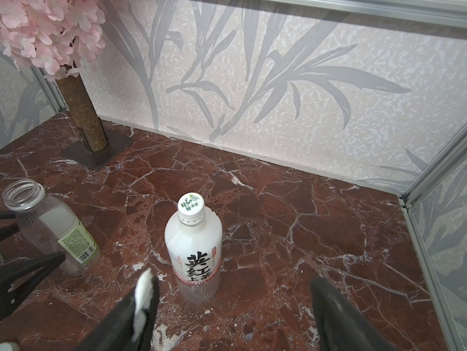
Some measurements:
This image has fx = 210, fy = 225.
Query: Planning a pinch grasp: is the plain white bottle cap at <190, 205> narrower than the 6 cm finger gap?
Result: yes
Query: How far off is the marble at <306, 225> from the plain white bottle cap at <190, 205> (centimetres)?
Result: about 35.4 cm
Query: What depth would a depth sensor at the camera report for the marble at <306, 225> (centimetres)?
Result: about 49.7 cm
